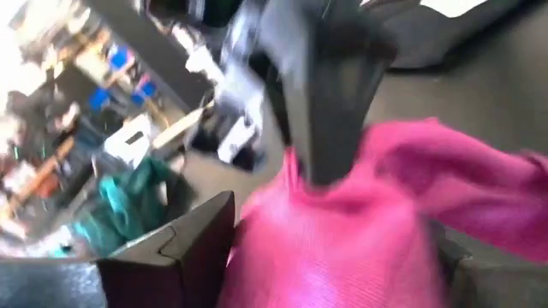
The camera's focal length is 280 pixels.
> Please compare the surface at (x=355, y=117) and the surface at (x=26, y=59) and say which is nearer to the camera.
The surface at (x=355, y=117).
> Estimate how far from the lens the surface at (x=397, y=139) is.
10.6 cm.
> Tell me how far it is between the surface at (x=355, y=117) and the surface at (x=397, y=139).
1.8 cm.
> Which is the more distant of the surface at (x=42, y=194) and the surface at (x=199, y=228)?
The surface at (x=42, y=194).
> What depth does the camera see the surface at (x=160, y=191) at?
45.7 cm.
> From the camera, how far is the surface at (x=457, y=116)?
22.7 cm.
